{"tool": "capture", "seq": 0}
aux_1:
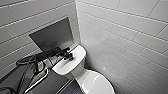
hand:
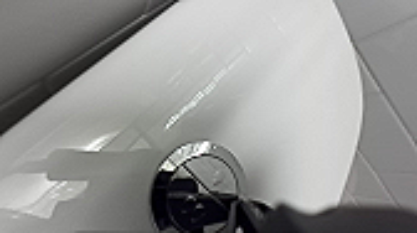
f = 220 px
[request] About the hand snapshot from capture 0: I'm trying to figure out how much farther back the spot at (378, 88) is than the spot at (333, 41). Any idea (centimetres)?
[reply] 7.6 cm
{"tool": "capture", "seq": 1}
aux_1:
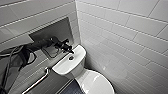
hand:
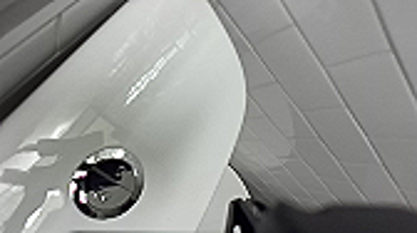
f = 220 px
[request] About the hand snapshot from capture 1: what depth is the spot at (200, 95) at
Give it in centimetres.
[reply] 27.7 cm
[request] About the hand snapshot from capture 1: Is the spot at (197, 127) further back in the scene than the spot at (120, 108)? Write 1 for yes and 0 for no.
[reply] 1
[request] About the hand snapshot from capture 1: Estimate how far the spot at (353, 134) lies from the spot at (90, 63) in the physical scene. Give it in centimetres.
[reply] 41.1 cm
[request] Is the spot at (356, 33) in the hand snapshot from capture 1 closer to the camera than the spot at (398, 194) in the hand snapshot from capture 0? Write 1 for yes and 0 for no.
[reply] 1
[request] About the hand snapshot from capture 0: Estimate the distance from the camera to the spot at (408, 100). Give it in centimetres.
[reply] 28.8 cm
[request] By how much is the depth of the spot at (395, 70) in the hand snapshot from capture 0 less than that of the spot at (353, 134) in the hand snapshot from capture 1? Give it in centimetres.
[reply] 10.4 cm
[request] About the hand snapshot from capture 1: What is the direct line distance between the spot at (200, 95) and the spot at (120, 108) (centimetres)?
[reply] 9.5 cm
